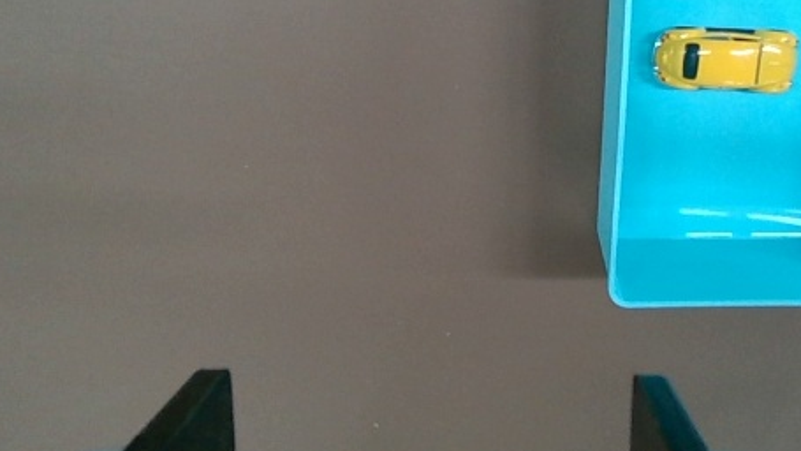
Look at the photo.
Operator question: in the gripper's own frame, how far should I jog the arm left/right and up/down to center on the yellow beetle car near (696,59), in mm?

right by 170, up by 81

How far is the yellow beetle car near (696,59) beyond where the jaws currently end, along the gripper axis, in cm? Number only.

34.5

